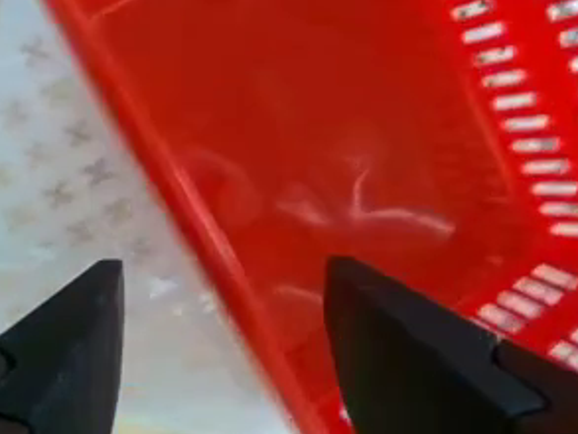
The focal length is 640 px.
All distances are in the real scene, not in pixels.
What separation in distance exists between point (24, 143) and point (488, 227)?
15.6 centimetres

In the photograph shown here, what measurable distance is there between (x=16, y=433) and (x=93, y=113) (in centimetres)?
11.6

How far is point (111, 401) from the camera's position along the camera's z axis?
0.091 metres

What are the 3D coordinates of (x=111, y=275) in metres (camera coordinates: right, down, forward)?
(-0.027, 0.009, 0.095)

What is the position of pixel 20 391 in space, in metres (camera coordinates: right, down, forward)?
(-0.026, 0.017, 0.060)

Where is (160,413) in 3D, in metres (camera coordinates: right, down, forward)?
(-0.035, 0.053, 0.173)

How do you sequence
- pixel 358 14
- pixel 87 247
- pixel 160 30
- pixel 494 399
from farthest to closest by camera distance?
pixel 358 14 > pixel 160 30 > pixel 87 247 > pixel 494 399

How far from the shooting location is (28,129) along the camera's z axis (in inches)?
5.93

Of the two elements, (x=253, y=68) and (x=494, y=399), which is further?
(x=253, y=68)

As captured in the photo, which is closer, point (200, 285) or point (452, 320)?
point (452, 320)

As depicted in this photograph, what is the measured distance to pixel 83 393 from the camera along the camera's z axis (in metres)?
0.073

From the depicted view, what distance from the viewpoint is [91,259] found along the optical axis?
0.161 meters

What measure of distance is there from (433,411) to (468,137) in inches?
6.39

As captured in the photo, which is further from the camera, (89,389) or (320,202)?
(320,202)

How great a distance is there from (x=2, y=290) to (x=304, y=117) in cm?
10.4

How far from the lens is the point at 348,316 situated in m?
0.100

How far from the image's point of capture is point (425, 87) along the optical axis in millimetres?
219

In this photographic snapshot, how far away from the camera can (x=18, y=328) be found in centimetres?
7.2

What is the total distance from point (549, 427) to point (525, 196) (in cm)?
17.9

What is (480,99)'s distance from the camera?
0.226 metres

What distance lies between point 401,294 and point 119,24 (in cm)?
12.7

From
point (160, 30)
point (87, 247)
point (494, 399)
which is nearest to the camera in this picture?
point (494, 399)

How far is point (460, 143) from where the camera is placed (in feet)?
0.741
